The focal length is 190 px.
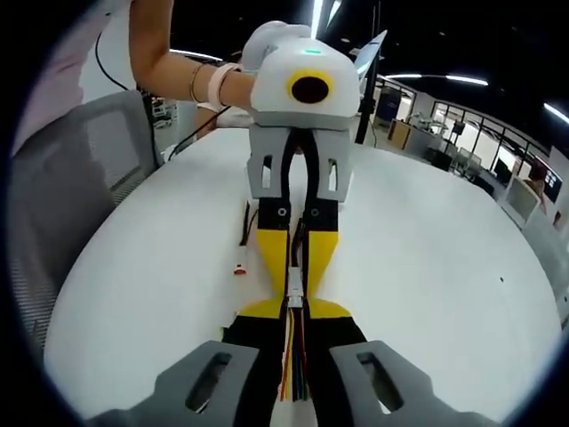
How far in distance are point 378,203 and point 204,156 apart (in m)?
0.317

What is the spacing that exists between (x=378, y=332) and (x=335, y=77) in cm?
17.3

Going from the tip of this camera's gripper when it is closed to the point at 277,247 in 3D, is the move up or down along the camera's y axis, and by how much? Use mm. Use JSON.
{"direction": "up", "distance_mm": 35}

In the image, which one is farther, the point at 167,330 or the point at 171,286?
the point at 171,286

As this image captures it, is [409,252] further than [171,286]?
Yes

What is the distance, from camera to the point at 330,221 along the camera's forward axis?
12.8 cm

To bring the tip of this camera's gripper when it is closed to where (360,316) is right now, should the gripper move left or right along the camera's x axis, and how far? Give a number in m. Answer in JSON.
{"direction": "right", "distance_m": 0.043}

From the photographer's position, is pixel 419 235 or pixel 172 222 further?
pixel 419 235

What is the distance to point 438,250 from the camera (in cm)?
18.7

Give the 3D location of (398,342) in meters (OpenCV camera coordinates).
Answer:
(0.083, 0.096, 0.102)

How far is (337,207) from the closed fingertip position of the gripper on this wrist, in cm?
6.5

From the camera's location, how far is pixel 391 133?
424.9 cm

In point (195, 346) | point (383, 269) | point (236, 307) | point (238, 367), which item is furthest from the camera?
point (383, 269)

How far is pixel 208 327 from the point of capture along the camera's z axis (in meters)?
0.102

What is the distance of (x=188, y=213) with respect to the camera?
189 millimetres

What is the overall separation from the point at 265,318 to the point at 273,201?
7.5 cm

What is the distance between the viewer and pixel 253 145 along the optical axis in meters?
0.133

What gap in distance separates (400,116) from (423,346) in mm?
6405

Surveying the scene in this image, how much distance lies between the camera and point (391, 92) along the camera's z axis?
13.703ft

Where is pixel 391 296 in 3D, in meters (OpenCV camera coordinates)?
(0.089, 0.070, 0.136)

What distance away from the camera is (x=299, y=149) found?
0.156 m

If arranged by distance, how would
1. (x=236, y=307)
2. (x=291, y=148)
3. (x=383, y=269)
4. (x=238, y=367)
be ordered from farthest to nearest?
(x=383, y=269)
(x=291, y=148)
(x=236, y=307)
(x=238, y=367)

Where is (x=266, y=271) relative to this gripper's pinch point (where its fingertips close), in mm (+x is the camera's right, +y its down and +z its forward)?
(-31, -10, 20)

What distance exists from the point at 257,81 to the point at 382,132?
19.709 ft

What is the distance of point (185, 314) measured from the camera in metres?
0.105

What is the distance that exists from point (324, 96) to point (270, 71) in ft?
0.117

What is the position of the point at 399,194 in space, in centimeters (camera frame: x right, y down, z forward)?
(19.5, -4.0, 29.2)
